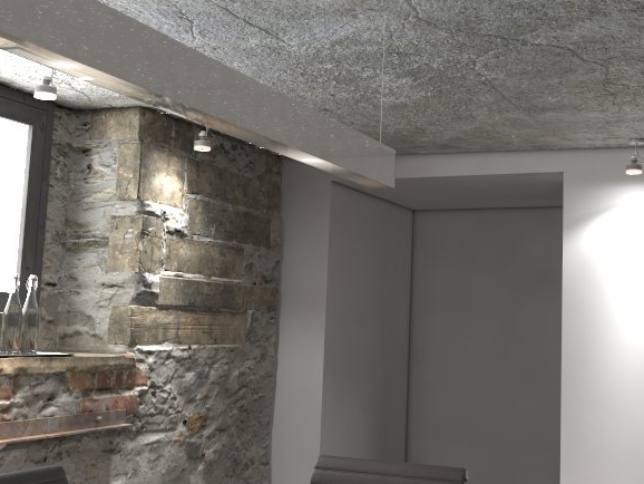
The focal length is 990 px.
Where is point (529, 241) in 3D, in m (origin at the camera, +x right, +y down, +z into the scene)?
(1.35, 0.00, 6.35)

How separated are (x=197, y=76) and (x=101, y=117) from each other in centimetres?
268

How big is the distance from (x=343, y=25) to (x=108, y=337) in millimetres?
1957

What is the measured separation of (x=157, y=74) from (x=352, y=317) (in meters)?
4.08

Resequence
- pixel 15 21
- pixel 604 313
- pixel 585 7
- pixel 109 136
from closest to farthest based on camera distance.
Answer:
pixel 15 21
pixel 585 7
pixel 109 136
pixel 604 313

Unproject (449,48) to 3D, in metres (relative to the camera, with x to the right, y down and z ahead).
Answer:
(0.42, -0.64, 3.23)

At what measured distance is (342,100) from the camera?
13.4ft

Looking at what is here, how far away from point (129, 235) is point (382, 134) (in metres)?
1.30

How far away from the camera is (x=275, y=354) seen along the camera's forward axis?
5.52 metres

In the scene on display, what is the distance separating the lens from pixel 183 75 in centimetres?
185

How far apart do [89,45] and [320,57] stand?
1.90 metres

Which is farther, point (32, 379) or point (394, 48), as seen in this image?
point (32, 379)

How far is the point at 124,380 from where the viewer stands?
4237mm

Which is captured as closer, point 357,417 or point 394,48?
point 394,48

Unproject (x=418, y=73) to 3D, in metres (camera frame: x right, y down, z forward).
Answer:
(0.35, -0.62, 3.58)

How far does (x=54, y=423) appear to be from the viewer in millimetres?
3812

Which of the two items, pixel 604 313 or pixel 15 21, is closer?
pixel 15 21

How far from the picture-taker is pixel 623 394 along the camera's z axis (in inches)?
186

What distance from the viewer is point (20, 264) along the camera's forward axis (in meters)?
4.21

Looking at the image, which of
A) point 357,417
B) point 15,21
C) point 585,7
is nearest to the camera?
point 15,21

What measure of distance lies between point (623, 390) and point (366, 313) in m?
1.73

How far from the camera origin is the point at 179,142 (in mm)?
4621

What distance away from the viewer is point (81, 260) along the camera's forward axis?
4.43 m
